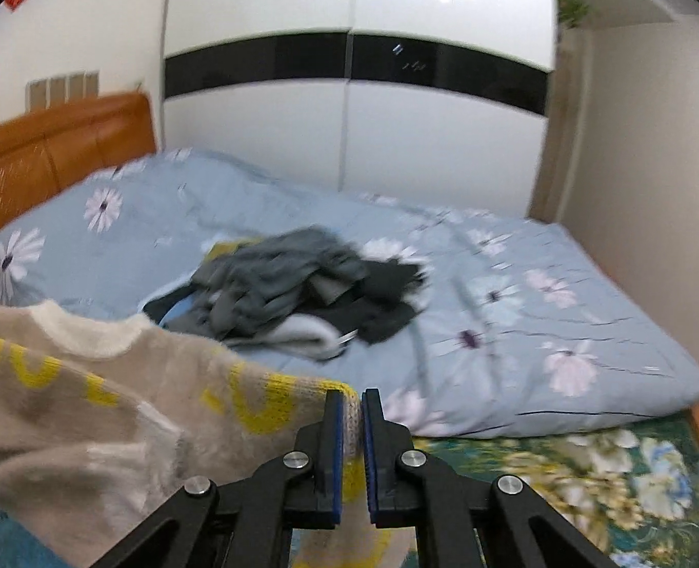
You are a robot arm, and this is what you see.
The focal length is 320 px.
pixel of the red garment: Red garment not found
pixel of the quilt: x=529, y=334
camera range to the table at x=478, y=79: Not found
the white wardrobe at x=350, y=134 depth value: 130 cm
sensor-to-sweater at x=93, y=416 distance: 15 cm
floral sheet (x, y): x=580, y=483
